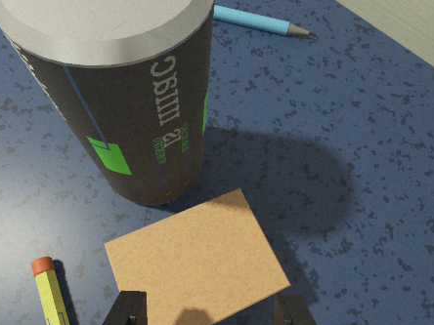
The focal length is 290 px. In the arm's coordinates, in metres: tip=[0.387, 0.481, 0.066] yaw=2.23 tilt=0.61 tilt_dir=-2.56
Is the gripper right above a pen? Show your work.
Pen: pixel (258, 22)
Spot straight below the gripper: (206, 310)
Offset right in the picture ~ 0.039 m
Offset up in the picture ~ 0.223 m
Picture right, in the arm's axes = (cos(yaw), sin(yaw)) = (cos(2.23), sin(2.23)) = (-0.612, 0.790)
Picture up, in the arm's axes = (-sin(yaw), cos(yaw)) = (-0.790, -0.612)
Move = offset right * picture right + offset up * picture up = 0.039 * (-0.612, 0.790) + 0.223 * (-0.790, -0.612) = (-0.200, -0.106) m
New position = tip + move = (0.387, 0.481) + (-0.200, -0.106) = (0.187, 0.375) m
Length of the move = sqrt((-0.200)**2 + (-0.106)**2) = 0.226 m
Lined up (within 0.02 m)? 0.226 >= 0.02, so no
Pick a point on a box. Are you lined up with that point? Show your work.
Box: pixel (196, 268)
Spot straight below the gripper: (206, 310)
Offset right in the picture ~ -0.005 m
Offset up in the picture ~ 0.019 m
Picture right, in the arm's axes = (cos(yaw), sin(yaw)) = (cos(2.23), sin(2.23)) = (-0.612, 0.790)
Picture up, in the arm's axes = (-sin(yaw), cos(yaw)) = (-0.790, -0.612)
Move = offset right * picture right + offset up * picture up = -0.005 * (-0.612, 0.790) + 0.019 * (-0.790, -0.612) = (-0.012, -0.016) m
New position = tip + move = (0.387, 0.481) + (-0.012, -0.016) = (0.375, 0.465) m
Length of the move = sqrt((-0.012)**2 + (-0.016)**2) = 0.02000 m
Lined up (within 0.02 m)? 0.02000 >= 0.02, so no
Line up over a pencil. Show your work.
Pencil: pixel (55, 316)
Spot straight below the gripper: (206, 310)
Offset right in the picture ~ -0.077 m
Offset up in the picture ~ -0.005 m
Picture right, in the arm's axes = (cos(yaw), sin(yaw)) = (cos(2.23), sin(2.23)) = (-0.612, 0.790)
Picture up, in the arm's axes = (-sin(yaw), cos(yaw)) = (-0.790, -0.612)
Move = offset right * picture right + offset up * picture up = -0.077 * (-0.612, 0.790) + (-0.005) * (-0.790, -0.612) = (0.051, -0.058) m
New position = tip + move = (0.387, 0.481) + (0.051, -0.058) = (0.438, 0.423) m
Length of the move = sqrt(0.051**2 + (-0.058)**2) = 0.077 m
Already lined up (within 0.02 m)? 0.077 >= 0.02, so no
